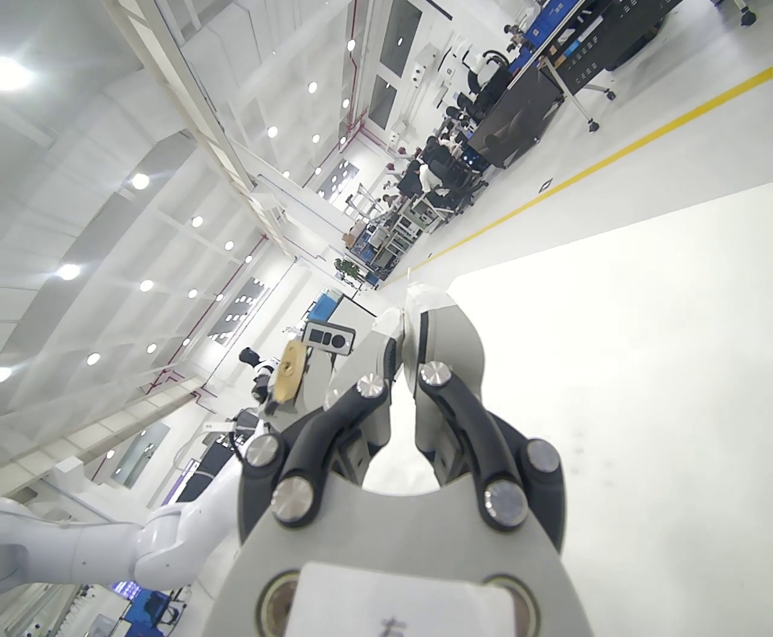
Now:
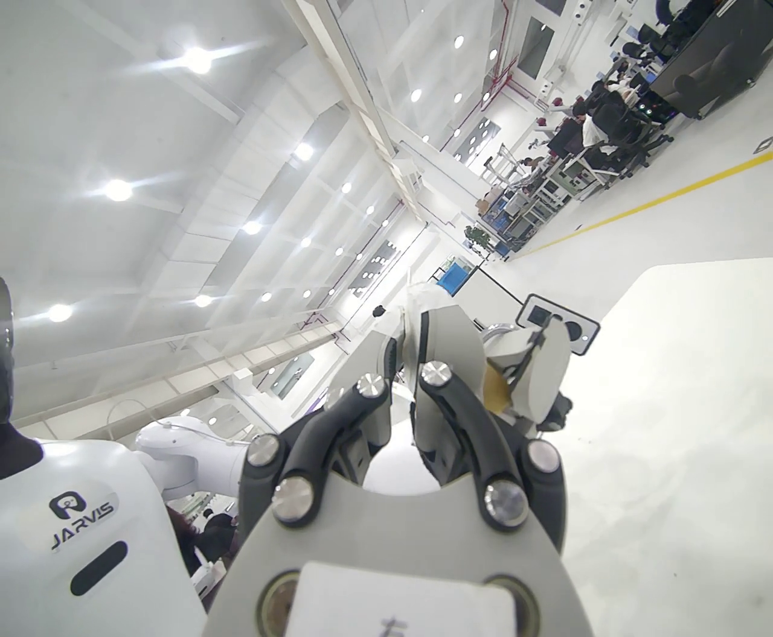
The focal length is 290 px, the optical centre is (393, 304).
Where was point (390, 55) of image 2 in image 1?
[241, 91]
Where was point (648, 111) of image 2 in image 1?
[470, 162]
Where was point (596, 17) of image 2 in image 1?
[429, 83]
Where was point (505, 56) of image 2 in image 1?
[357, 106]
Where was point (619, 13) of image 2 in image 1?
[441, 81]
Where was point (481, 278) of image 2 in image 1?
[351, 307]
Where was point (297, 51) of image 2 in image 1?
[131, 73]
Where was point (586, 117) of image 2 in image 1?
[422, 165]
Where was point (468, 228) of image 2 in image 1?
[338, 260]
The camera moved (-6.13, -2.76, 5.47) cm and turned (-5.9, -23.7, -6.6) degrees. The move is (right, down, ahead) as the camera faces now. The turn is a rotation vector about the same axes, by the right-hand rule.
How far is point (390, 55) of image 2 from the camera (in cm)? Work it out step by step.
In image 1: (241, 91)
Lens distortion: too large to triangulate
Depth ~ 348.2 cm
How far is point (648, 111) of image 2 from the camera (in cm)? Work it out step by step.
In image 1: (470, 162)
Lens distortion: too large to triangulate
Depth ~ 370.4 cm
